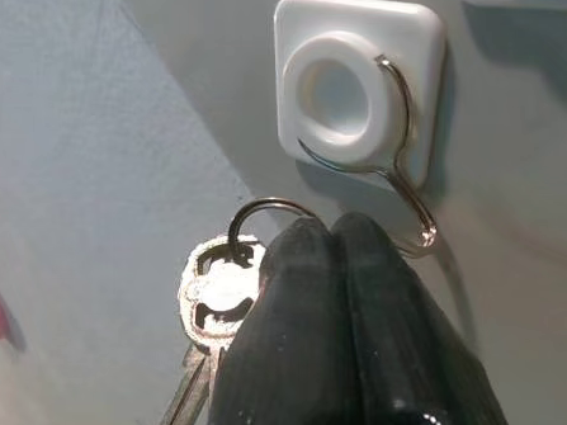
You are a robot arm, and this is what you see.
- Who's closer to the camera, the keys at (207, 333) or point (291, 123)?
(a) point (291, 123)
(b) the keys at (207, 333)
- (b) the keys at (207, 333)
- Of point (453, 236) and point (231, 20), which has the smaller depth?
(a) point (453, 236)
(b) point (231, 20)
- (a) point (453, 236)
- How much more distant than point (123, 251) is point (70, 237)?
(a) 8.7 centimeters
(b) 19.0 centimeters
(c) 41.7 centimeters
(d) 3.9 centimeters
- (d) 3.9 centimeters
